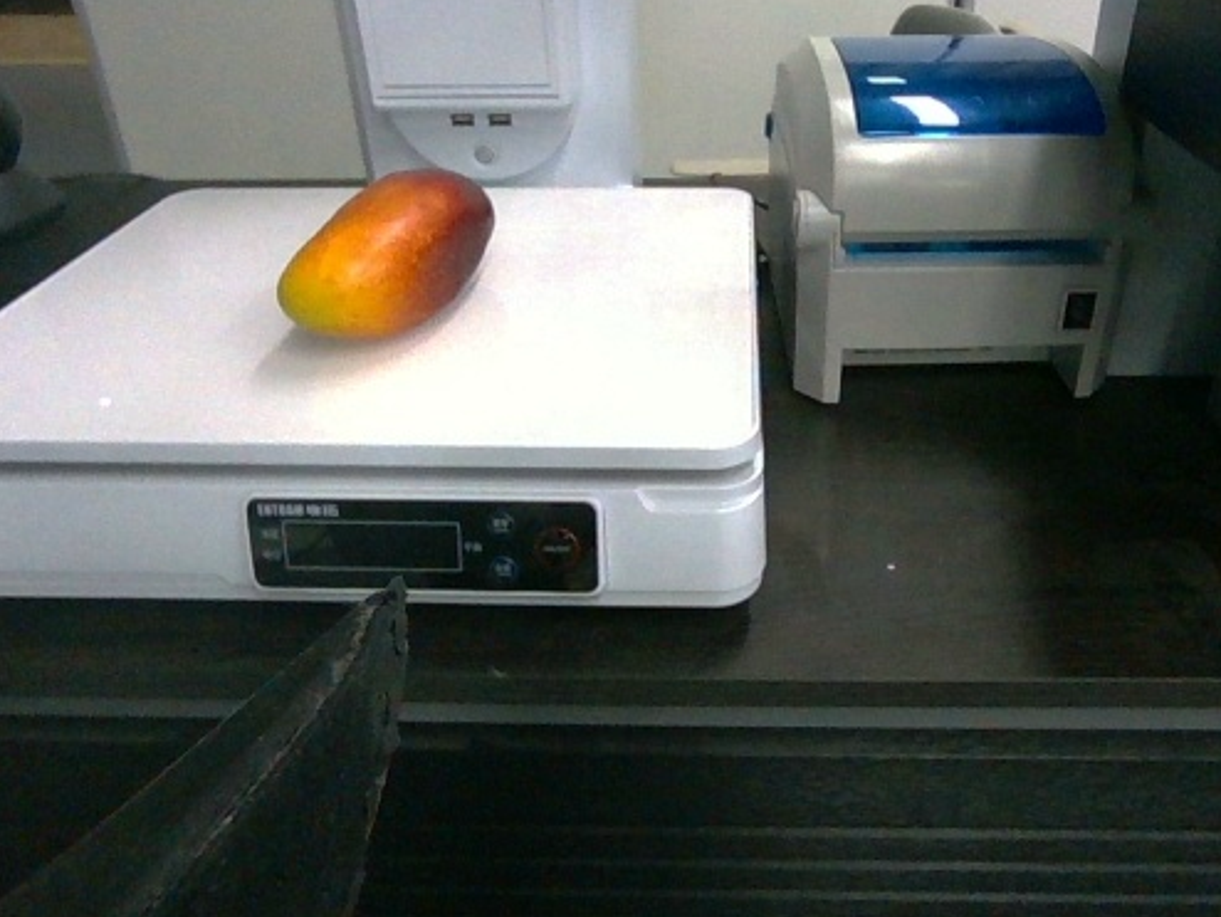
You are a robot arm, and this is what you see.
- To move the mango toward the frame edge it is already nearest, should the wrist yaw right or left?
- Right.
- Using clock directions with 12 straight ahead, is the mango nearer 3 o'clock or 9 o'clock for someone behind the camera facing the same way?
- 9 o'clock.
